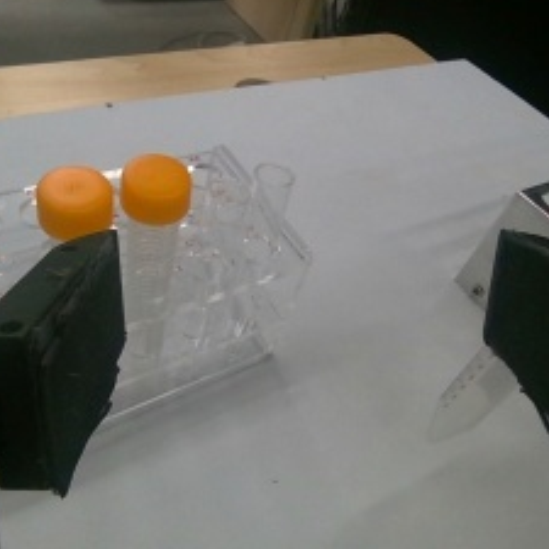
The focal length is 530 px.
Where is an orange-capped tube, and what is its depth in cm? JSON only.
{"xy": [74, 189], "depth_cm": 14.5}
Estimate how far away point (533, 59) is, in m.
1.00
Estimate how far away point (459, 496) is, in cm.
23.6
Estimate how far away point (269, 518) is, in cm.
21.4
